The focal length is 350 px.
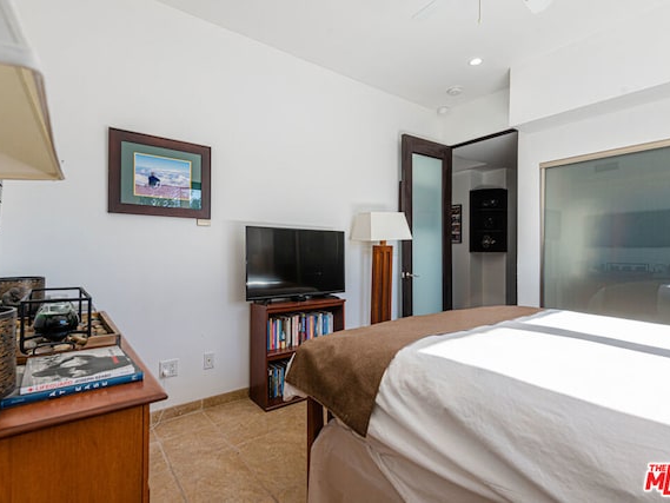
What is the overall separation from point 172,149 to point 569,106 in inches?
119

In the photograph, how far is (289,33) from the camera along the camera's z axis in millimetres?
2702

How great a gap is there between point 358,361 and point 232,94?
231cm

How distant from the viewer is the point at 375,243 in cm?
358

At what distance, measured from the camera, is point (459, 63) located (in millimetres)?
3146

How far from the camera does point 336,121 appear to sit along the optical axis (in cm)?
330

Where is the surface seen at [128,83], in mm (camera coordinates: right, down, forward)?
(-1342, -1094, 2237)

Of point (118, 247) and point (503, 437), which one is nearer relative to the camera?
point (503, 437)

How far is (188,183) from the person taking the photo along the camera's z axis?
2.45 metres

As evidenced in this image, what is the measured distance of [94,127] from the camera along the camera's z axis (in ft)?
6.95

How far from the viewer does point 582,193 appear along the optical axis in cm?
306

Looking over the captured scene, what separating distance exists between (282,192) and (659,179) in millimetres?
2847

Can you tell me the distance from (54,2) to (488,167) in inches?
222

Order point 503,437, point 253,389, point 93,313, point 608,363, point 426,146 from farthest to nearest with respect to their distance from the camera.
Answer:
1. point 426,146
2. point 253,389
3. point 93,313
4. point 608,363
5. point 503,437

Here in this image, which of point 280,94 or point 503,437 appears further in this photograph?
point 280,94

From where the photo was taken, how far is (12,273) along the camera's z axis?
1.86 meters

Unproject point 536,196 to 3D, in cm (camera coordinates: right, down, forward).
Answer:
(186, -51, 332)

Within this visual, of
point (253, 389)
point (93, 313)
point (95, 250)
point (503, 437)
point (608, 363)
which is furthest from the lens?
point (253, 389)

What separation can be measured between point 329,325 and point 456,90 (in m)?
2.69

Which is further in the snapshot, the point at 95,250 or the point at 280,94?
the point at 280,94

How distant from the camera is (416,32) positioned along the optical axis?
107 inches

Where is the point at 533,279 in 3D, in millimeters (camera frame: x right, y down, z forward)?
(1846, 263, 3338)

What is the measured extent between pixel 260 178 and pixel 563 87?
8.31ft
